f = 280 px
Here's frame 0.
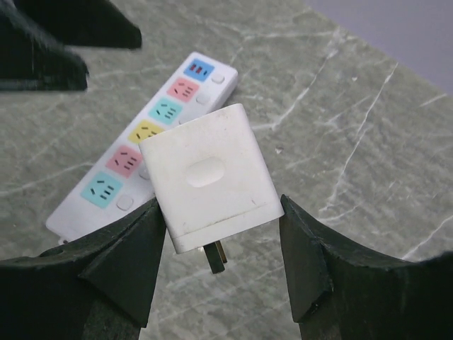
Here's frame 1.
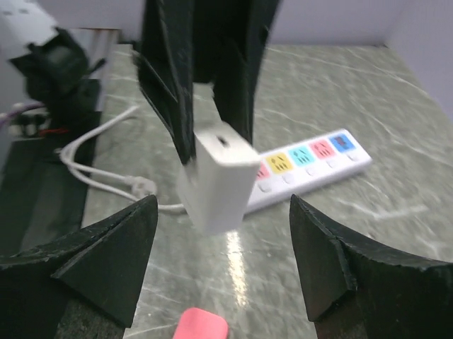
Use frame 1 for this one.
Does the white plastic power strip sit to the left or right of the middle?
right

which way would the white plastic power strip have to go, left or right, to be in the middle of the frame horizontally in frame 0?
right

